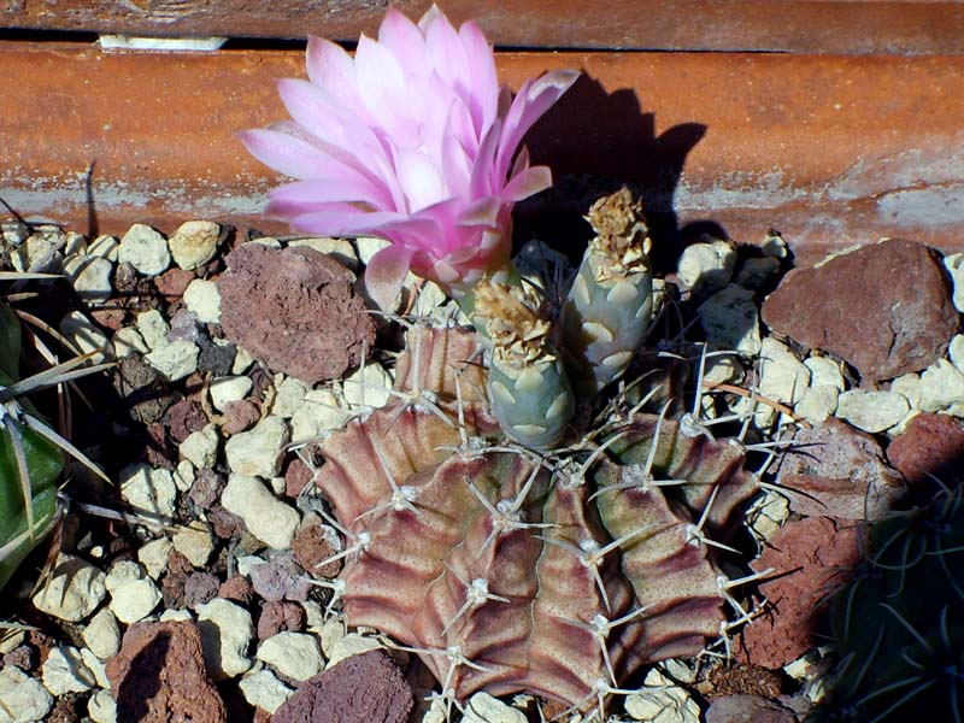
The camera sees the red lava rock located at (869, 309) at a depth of 25.6 centimetres.
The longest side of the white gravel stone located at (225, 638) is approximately 1.2 centimetres.
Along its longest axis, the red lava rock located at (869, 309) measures 3.2 centimetres.
